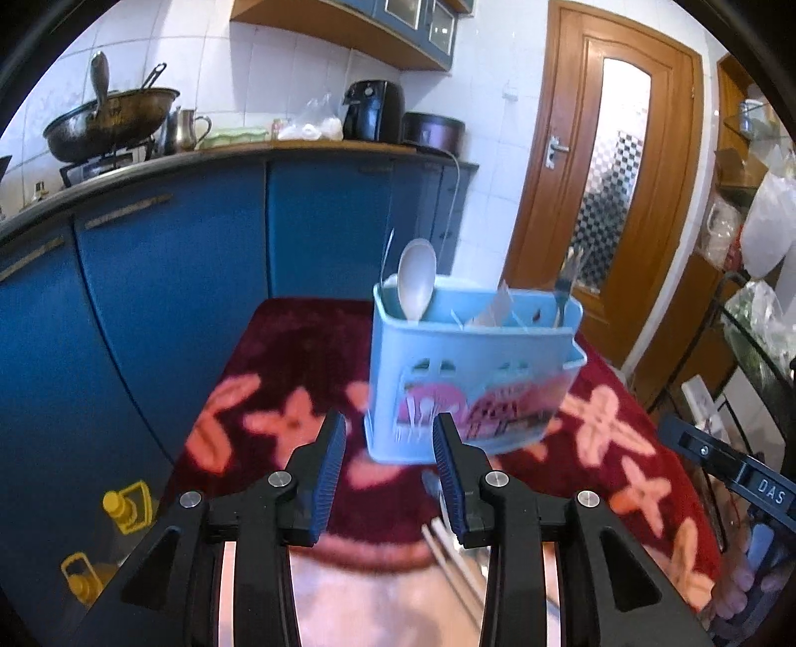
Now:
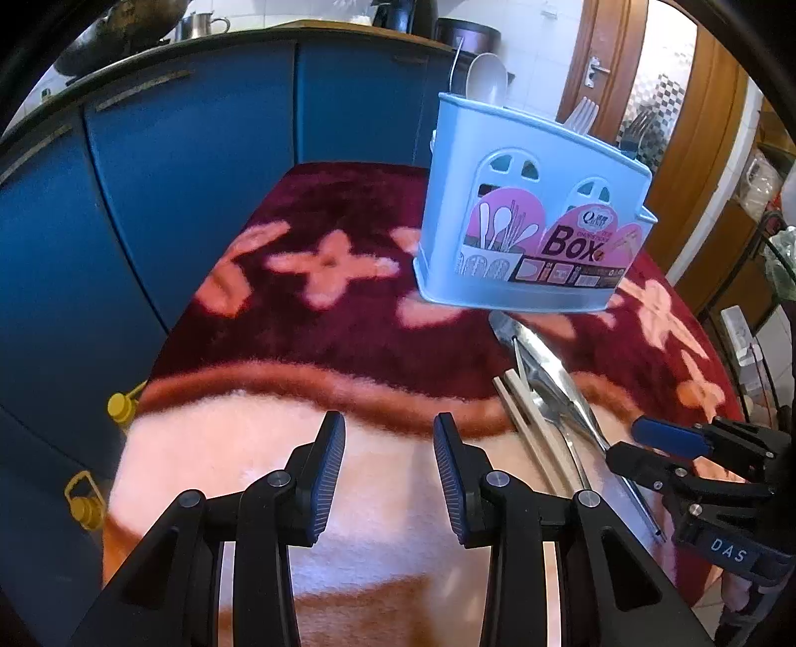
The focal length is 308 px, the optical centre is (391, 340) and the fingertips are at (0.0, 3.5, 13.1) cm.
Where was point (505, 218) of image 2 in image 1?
[429, 404]
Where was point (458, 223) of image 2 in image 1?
[391, 408]
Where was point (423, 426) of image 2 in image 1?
[364, 566]
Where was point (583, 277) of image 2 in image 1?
[512, 425]
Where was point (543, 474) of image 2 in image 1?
[460, 600]
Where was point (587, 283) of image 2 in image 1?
[517, 428]
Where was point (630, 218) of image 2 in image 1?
[553, 372]
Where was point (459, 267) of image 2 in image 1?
[396, 437]
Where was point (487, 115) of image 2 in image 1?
[407, 334]
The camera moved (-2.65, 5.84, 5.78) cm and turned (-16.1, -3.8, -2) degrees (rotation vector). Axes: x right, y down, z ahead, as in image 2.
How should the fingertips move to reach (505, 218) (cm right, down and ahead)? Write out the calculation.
In image 1: (429, 404)
Lens distortion: too large to triangulate
Depth by eye ≈ 16.4 cm
Right of the camera ≈ 6.8 cm
Down from the camera ≈ -7.3 cm
Offset = (right, down, depth) − fingertips = (6.8, -7.3, 16.4) − (0.0, 3.5, 13.1) = (6.8, -10.8, 3.3) cm
Would the fingertips close on that exact spot? no
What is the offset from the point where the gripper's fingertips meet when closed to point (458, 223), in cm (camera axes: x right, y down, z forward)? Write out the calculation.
In image 1: (391, 408)
Lens distortion: too large to triangulate
Depth by eye ≈ 17.2 cm
Right of the camera ≈ 4.0 cm
Down from the camera ≈ -7.0 cm
Offset = (right, down, depth) − fingertips = (4.0, -7.0, 17.2) − (0.0, 3.5, 13.1) = (4.0, -10.5, 4.1) cm
Would the fingertips close on that exact spot? no
